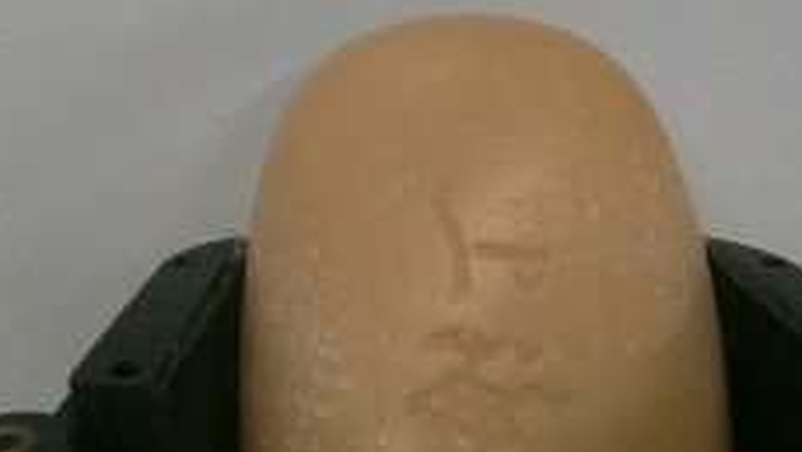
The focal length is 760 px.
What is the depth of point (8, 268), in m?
0.118
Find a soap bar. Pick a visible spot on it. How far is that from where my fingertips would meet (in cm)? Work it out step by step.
Where the fingertips would meet: at (454, 299), depth ≈ 11.4 cm
Soap bar: at (485, 415), depth ≈ 7.1 cm
Forward = object depth − fingertip depth = 7.1 − 11.4 = -4.3 cm
Right of the fingertips ≈ -0.1 cm
Down from the fingertips ≈ 0.8 cm
Distance = √(forward² + right² + down²) = √((-4.3)² + (-0.1)² + 0.8²) = 4.4 cm
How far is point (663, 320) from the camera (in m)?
0.078
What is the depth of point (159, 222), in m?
0.121
